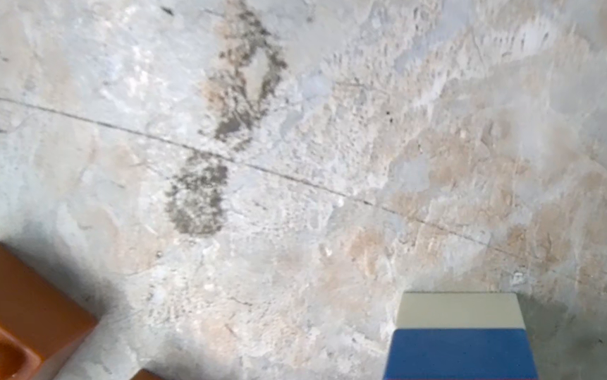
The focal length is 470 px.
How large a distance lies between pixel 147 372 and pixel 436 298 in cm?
8.5

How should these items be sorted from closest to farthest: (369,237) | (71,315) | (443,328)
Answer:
1. (443,328)
2. (369,237)
3. (71,315)

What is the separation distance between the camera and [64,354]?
146mm

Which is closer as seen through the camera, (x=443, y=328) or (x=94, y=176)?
(x=443, y=328)

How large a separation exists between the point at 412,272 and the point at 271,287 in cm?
3.9

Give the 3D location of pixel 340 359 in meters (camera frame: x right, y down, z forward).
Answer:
(0.011, 0.045, 0.135)

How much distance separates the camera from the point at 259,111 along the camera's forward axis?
126 millimetres

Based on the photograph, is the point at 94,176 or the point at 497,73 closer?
the point at 497,73

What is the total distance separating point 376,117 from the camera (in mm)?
118

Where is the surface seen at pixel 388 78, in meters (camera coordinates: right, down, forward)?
(0.021, -0.025, 0.115)

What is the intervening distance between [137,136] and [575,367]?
0.421 ft

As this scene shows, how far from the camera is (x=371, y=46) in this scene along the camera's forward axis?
0.114 m

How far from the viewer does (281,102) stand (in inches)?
4.87

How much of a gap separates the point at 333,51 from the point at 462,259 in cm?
5.7

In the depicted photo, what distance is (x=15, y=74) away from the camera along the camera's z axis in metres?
0.141

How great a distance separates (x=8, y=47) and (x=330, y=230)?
83 millimetres

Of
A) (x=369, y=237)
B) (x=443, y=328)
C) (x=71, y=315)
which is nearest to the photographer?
(x=443, y=328)

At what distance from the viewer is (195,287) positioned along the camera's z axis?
0.142 meters

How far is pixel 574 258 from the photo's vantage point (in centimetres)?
11.0

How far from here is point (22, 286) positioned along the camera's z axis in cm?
14.7

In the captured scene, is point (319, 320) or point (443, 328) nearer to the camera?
point (443, 328)

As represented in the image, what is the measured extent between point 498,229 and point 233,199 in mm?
69

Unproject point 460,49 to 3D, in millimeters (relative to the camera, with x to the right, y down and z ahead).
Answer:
(37, -31, 108)
